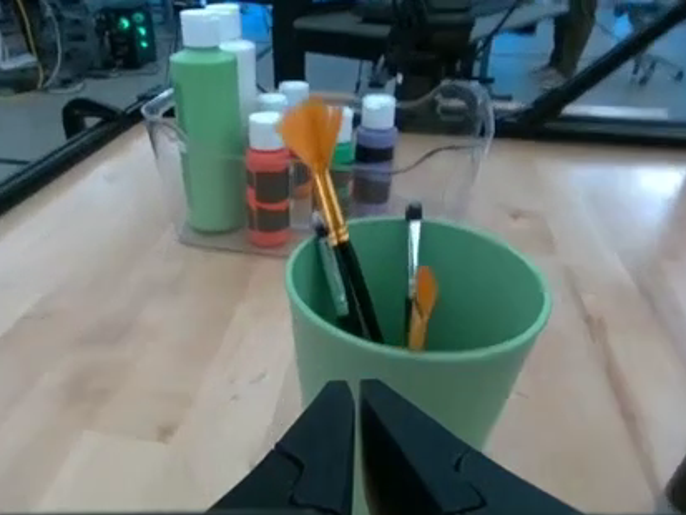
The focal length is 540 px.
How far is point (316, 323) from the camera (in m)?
0.158
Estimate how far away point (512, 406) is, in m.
0.303
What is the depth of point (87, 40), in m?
4.365
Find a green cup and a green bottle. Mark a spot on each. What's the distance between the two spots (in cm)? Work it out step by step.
Green cup: at (455, 379), depth ≈ 15.2 cm
Green bottle: at (201, 65), depth ≈ 38.4 cm
Gap across the image ≈ 22.4 cm
Depth gap = 38.4 - 15.2 = 23.2 cm
Straight-line distance = sqrt(gap across the image^2 + depth gap^2) = sqrt(22.4^2 + 23.2^2) = 32.2 cm
